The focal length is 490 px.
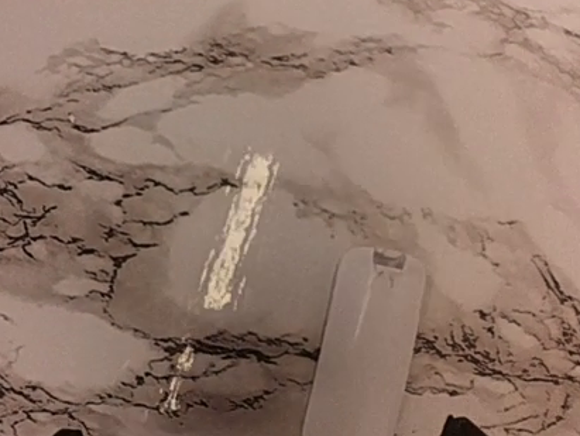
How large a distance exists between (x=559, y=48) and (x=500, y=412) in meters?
0.149

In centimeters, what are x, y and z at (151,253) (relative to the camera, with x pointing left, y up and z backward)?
(4.0, -1.0, -13.8)

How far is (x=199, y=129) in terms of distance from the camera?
0.488 ft

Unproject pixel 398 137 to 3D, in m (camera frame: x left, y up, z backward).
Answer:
(-0.036, 0.026, -0.158)

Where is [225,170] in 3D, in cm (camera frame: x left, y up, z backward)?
(2.0, 1.5, -14.7)

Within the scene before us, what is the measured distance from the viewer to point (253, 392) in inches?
5.20

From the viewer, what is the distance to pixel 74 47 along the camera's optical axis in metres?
0.150

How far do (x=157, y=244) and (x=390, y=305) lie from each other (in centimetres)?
6.9

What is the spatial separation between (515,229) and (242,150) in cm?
9.6

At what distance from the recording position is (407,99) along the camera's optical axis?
0.162m

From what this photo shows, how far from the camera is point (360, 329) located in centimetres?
13.4

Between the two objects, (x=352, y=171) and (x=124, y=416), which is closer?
(x=124, y=416)

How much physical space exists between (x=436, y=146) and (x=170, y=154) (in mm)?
88

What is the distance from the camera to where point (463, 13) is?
176mm

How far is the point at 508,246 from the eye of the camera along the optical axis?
154mm

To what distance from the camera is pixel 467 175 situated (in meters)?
0.158

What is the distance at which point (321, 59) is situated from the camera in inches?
6.34

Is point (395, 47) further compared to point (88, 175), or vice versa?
point (395, 47)

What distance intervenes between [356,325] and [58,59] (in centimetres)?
13.0

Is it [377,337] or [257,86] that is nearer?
[377,337]
